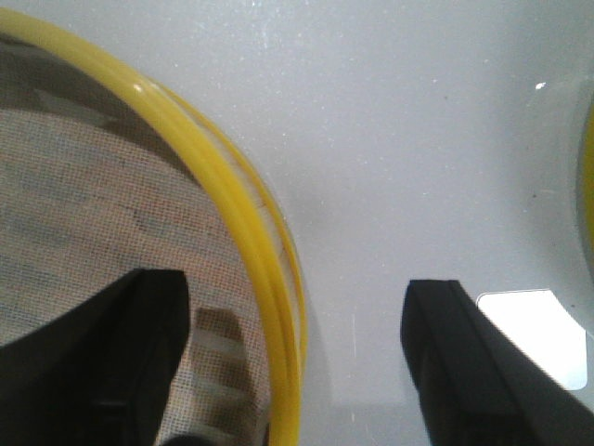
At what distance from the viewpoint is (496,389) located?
0.242 ft

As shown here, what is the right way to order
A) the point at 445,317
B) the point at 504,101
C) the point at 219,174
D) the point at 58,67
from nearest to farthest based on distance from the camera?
the point at 445,317 < the point at 219,174 < the point at 58,67 < the point at 504,101

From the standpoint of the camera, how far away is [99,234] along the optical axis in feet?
0.531

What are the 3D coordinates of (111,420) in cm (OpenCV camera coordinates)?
(-2.8, 3.3, 6.9)

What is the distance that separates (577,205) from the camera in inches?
7.18

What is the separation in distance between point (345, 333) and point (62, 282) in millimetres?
109

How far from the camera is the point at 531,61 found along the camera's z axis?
0.598ft

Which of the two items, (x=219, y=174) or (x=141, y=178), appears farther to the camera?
(x=141, y=178)

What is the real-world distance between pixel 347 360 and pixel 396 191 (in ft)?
0.237

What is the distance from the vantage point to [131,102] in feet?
0.391

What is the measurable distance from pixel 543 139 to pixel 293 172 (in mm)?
100

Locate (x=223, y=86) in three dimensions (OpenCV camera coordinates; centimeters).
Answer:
(-3.1, -4.8, 18.8)

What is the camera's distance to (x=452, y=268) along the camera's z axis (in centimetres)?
18.5

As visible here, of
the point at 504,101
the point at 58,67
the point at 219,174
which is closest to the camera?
the point at 219,174

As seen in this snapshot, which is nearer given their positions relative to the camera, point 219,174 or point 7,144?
point 219,174

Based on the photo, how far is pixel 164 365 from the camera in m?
0.090

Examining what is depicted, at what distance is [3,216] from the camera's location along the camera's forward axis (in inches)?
6.41

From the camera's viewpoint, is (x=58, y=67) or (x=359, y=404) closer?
(x=58, y=67)

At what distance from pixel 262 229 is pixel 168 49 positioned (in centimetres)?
10.5

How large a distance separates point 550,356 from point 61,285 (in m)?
0.190

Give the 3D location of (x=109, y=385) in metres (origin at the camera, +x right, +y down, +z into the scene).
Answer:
(-0.030, 0.029, 0.073)

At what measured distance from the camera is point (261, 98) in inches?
7.38

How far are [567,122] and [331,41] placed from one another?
0.325ft
